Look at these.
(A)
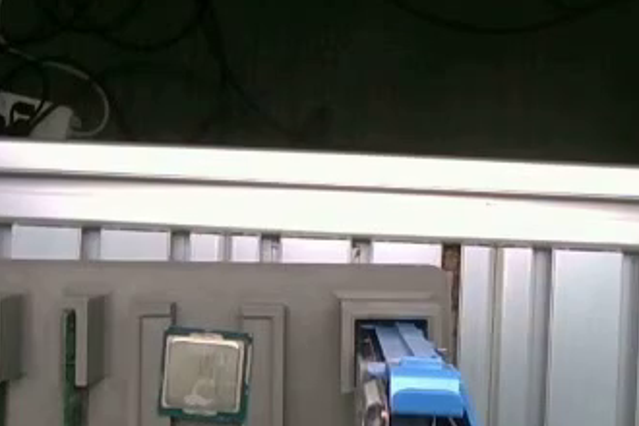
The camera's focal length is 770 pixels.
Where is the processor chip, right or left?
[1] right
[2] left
[2]
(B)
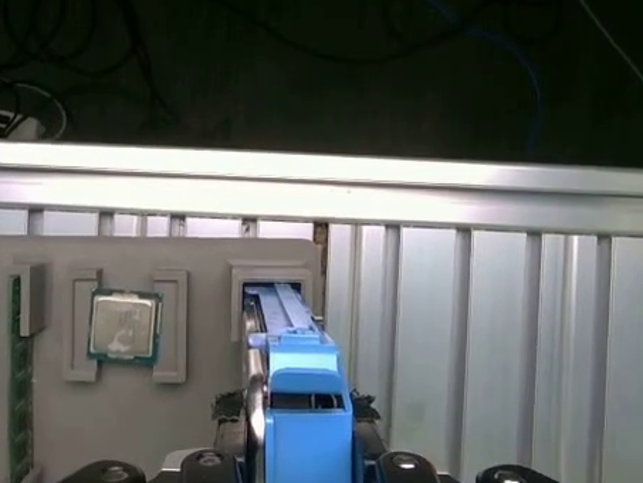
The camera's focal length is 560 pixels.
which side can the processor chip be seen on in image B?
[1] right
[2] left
[2]
